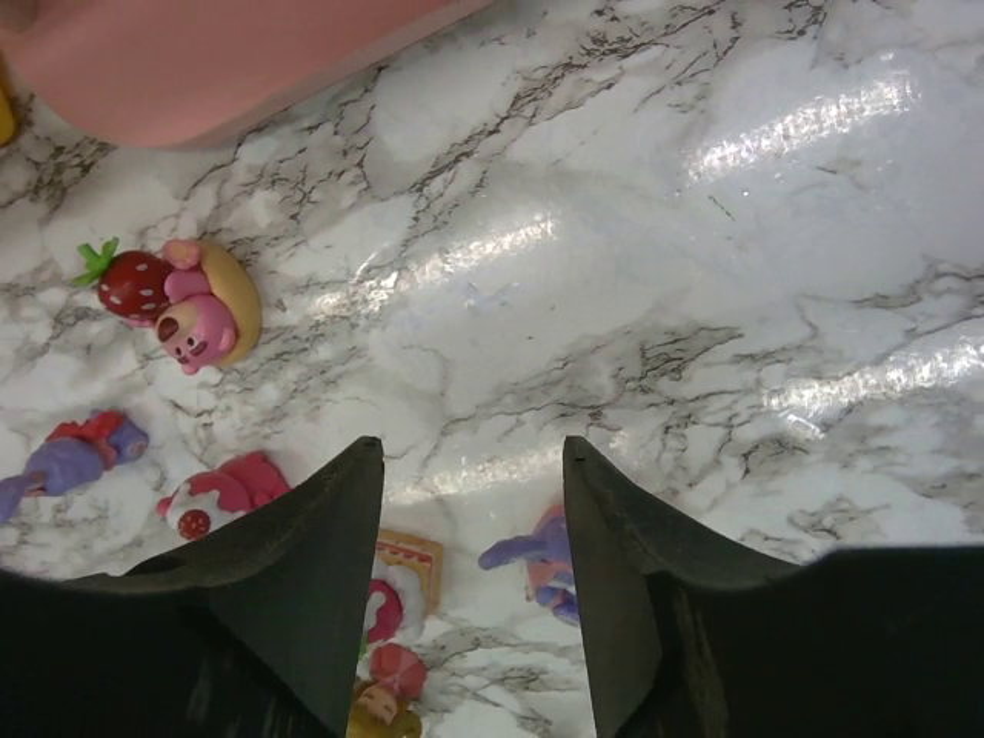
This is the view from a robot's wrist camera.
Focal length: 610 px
Report the distance the strawberry-topped toy at column 128, row 277 lies ahead of the fingertips along the gripper's heading. Measure in m.

Estimated 0.114m.

Which way is the strawberry-topped toy at column 128, row 277, left or right of the gripper jaws?

Confirmed: left.

How big is the gap between the gripper tips and the purple bunny-like figurine at column 73, row 457 (m)?

I estimate 0.257m.

